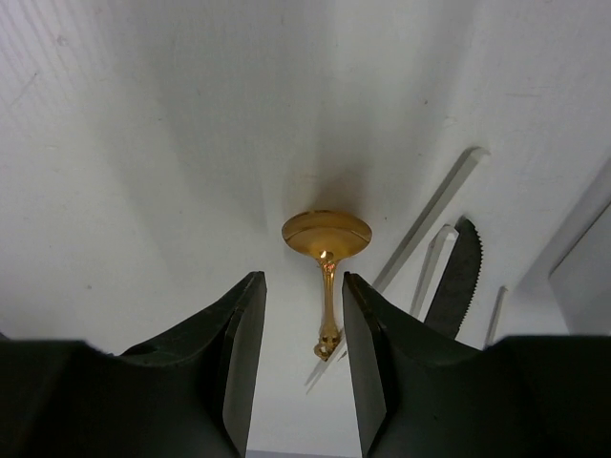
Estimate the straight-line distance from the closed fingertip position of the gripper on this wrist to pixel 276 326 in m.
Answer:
0.09

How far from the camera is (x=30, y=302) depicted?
229mm

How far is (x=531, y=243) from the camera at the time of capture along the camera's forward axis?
0.509 feet

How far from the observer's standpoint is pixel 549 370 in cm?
3.2

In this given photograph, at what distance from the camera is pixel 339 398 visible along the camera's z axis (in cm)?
31.6

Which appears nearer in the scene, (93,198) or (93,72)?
(93,72)

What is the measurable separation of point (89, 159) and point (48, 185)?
0.03 metres

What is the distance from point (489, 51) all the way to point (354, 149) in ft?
0.16

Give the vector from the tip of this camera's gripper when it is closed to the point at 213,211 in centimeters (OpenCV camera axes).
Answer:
(-3.7, -2.7, 0.6)

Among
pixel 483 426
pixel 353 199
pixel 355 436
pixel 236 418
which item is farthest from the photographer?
pixel 355 436

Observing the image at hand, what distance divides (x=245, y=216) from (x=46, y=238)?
0.334 ft

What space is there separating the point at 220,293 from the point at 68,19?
13.9 centimetres

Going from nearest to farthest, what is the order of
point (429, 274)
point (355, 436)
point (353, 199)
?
point (353, 199) < point (429, 274) < point (355, 436)

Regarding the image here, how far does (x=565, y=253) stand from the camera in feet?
0.52

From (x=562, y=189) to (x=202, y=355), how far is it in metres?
0.13

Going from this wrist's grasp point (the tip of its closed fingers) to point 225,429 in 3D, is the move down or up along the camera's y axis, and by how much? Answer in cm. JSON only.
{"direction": "down", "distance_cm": 2.2}

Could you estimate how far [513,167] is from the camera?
12.8 cm

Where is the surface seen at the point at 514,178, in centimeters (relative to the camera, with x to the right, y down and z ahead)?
(7.5, -1.7, 13.1)

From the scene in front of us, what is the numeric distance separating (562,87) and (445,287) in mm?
102

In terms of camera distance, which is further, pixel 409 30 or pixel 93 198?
pixel 93 198

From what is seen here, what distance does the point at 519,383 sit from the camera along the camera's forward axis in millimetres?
32

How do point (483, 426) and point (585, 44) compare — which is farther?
point (585, 44)

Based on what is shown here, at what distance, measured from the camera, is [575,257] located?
0.15 meters

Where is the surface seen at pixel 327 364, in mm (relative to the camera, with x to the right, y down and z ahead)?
(18, 95, 260)

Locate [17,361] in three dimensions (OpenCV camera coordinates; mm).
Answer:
(-25, 12, 33)

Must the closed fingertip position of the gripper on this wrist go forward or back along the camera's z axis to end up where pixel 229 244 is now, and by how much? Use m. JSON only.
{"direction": "forward", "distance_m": 0.022}

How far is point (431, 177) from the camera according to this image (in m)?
0.13
